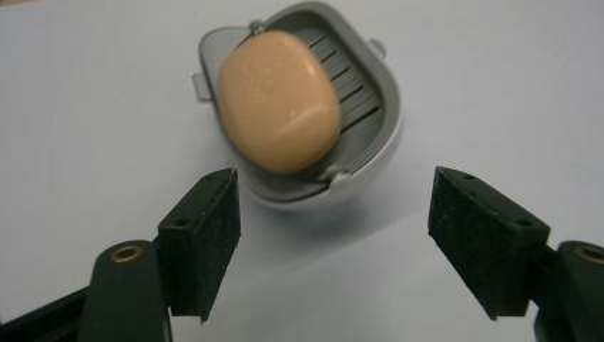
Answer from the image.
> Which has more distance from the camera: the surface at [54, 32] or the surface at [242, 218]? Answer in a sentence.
As for the surface at [242, 218] and the surface at [54, 32], the farther away is the surface at [54, 32].
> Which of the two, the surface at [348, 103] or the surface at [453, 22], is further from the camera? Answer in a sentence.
Seen from the camera, of the surface at [348, 103] and the surface at [453, 22] the further one is the surface at [453, 22].
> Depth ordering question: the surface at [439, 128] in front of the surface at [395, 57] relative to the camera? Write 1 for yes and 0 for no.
1
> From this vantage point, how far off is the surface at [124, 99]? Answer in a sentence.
Seen from the camera, the surface at [124, 99] lies at a depth of 22.7 centimeters.
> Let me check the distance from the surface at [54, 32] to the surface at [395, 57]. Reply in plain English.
Straight-line distance, the surface at [54, 32] to the surface at [395, 57]: 30.5 centimeters.
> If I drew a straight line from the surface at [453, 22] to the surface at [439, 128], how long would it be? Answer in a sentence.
The surface at [453, 22] and the surface at [439, 128] are 14.1 centimeters apart.
